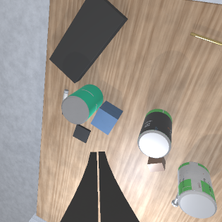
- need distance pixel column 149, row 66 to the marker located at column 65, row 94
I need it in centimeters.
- around 24.8 centimetres
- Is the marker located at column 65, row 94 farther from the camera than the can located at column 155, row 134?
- yep
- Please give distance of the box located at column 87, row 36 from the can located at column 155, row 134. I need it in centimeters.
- around 26.9 centimetres
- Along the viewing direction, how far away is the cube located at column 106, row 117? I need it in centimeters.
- around 48.8 centimetres
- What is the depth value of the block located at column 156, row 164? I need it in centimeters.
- around 51.8 centimetres
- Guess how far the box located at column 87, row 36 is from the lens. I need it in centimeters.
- around 44.0 centimetres
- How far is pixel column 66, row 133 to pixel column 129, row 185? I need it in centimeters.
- around 26.1 centimetres
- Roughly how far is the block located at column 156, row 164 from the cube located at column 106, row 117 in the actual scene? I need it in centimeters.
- around 18.0 centimetres
